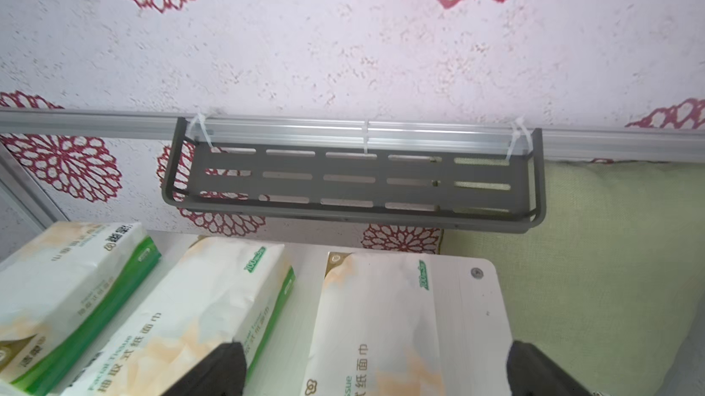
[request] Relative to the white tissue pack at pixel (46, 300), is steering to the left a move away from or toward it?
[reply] toward
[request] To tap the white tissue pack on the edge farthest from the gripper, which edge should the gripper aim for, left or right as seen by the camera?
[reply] left
